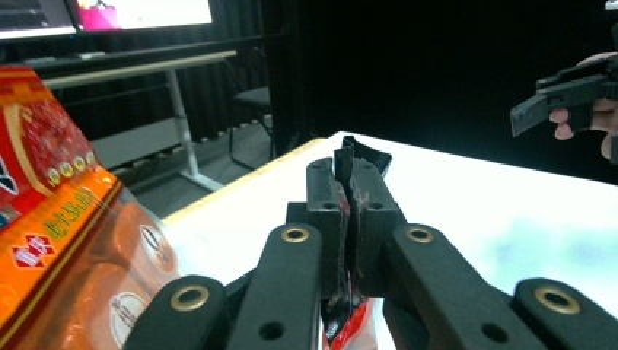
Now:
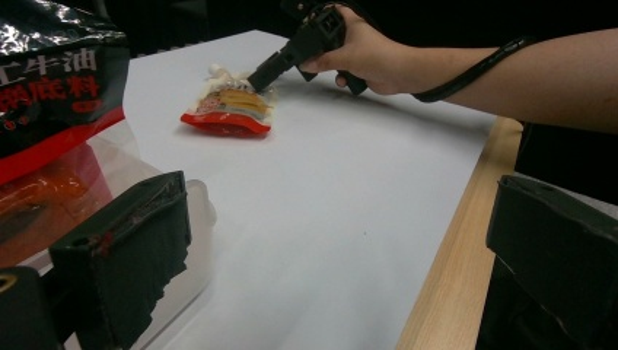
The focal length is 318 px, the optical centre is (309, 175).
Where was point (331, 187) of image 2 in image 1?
hidden
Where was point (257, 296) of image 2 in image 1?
out of view
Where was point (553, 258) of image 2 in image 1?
on the gripper
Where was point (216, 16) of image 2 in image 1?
[277, 105]
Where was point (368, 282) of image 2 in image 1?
out of view
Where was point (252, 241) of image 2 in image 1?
out of view
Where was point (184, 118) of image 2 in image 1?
hidden
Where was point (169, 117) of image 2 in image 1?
hidden
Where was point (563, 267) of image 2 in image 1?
on the gripper
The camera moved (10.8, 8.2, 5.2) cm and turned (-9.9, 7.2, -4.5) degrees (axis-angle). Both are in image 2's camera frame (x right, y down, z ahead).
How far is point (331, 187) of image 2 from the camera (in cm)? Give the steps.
Same point in image 1: hidden, so can't triangulate
Depth by eye ≈ 28.1 cm
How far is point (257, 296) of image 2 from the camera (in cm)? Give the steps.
Same point in image 1: out of view, so can't triangulate
Depth by eye ≈ 19.1 cm
